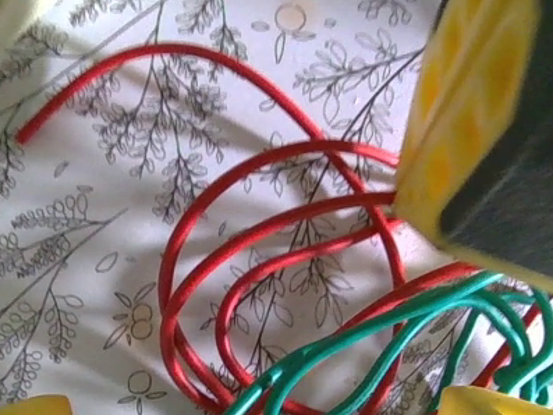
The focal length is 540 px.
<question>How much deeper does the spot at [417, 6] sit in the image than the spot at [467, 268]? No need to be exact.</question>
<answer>32 millimeters.</answer>
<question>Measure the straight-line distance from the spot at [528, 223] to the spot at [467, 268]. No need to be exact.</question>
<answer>67 millimeters.</answer>
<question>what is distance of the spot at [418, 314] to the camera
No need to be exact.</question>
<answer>119 millimeters.</answer>
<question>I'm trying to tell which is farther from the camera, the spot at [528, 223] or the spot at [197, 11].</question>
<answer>The spot at [197, 11].</answer>
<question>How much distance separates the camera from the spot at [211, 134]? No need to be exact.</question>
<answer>147 millimeters.</answer>
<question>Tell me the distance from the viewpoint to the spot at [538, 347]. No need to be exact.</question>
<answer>147 millimeters.</answer>
